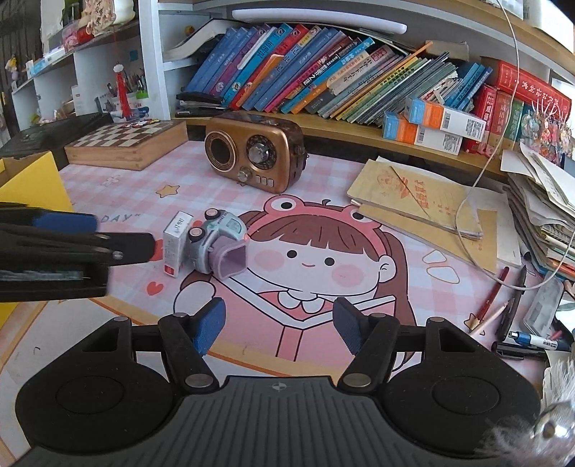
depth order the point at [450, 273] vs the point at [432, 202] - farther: The point at [432, 202].
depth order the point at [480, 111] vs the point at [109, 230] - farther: The point at [480, 111].
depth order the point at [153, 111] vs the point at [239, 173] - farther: The point at [153, 111].
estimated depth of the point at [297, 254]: 10 inches.
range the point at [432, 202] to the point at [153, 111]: 22 inches.
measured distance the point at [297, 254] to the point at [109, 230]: 9 inches.
